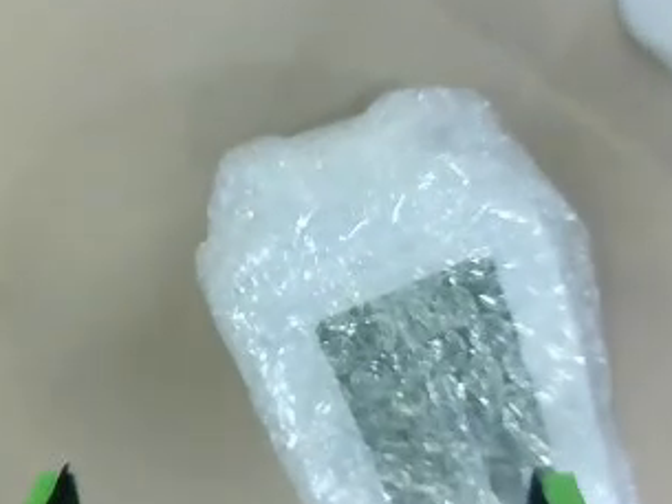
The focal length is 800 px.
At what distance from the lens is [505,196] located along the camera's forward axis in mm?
163

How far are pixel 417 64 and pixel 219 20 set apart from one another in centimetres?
5.2

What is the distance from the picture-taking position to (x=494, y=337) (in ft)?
0.569

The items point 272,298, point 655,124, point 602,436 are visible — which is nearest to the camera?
point 272,298

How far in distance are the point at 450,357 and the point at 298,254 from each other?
0.041 meters

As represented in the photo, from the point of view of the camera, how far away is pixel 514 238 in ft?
0.545

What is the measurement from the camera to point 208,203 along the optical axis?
0.207 m

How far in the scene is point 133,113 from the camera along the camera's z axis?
19.8 centimetres

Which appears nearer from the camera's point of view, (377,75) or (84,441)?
(377,75)

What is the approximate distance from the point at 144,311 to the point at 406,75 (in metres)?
0.095

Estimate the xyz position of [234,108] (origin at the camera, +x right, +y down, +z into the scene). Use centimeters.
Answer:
(-2.6, -3.7, 20.1)

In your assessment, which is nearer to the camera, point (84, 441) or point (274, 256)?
point (274, 256)

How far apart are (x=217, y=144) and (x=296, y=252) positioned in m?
0.053

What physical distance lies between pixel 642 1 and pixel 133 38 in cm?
13.1

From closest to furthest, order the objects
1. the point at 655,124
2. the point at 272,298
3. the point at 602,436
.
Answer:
the point at 272,298
the point at 602,436
the point at 655,124

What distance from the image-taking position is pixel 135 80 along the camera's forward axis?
19.6 cm

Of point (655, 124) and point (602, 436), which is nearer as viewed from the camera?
point (602, 436)

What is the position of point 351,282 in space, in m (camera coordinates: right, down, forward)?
(0.003, 0.006, 0.165)

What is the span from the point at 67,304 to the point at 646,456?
194mm

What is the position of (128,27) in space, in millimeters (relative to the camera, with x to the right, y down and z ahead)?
(-51, -57, 191)

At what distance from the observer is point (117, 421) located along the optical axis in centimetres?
22.5

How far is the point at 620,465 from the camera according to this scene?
20.0cm

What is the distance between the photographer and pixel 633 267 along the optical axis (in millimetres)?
231
